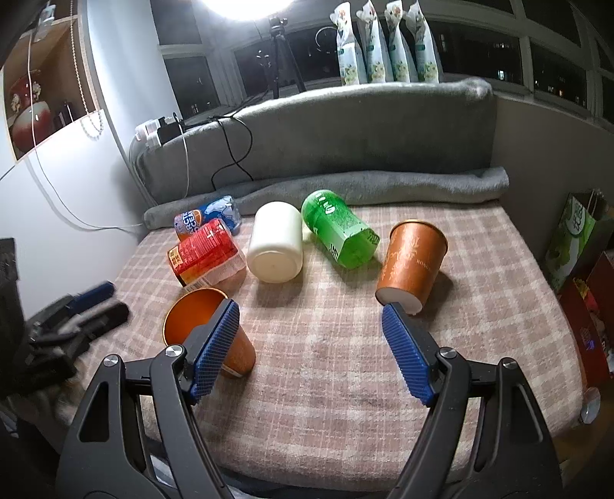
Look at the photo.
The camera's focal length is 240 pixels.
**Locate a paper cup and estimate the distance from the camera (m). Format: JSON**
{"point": [413, 267], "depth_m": 0.211}

